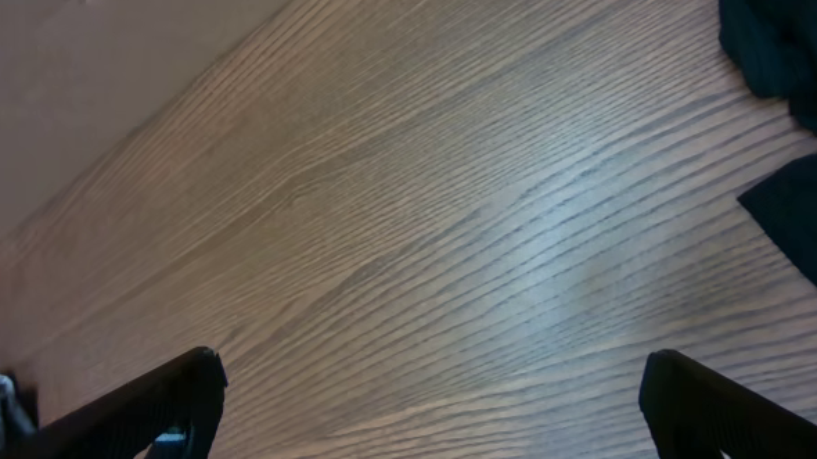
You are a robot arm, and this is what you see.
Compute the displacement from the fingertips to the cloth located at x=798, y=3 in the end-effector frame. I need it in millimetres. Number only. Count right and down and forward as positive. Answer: [+198, -72, +197]
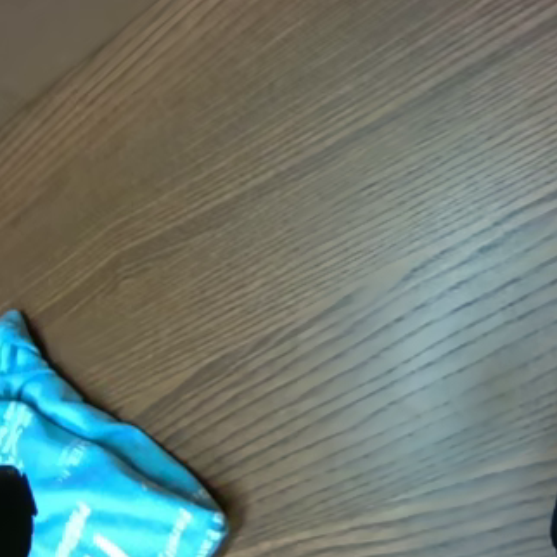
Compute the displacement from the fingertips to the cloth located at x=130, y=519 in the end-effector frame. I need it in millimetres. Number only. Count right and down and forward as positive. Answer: [-107, +214, +196]
